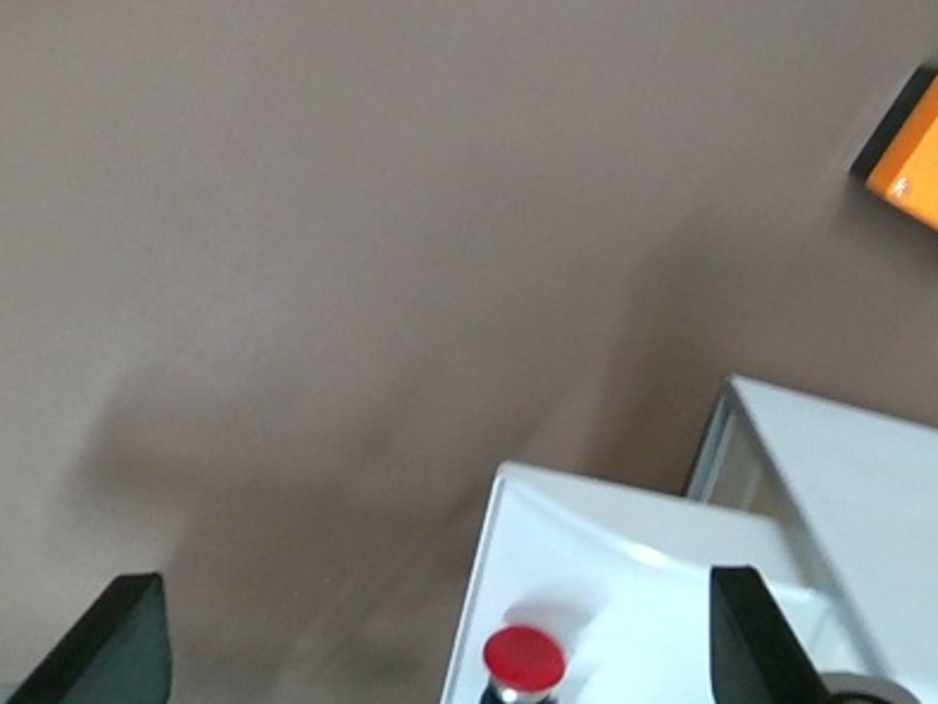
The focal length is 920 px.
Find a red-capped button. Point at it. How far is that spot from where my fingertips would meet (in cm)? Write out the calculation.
Where the fingertips would meet: at (437, 586), depth ≈ 16.4 cm
Red-capped button: at (522, 657), depth ≈ 40.4 cm
Forward = object depth - fingertip depth = 40.4 - 16.4 = 24.0 cm
Right of the fingertips ≈ 2.1 cm
Down from the fingertips ≈ 11.9 cm
Total distance = √(forward² + right² + down²) = √(24.0² + 2.1² + 11.9²) = 26.9 cm
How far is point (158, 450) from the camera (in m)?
0.59
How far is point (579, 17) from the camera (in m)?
0.51
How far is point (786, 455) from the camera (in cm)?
45.2
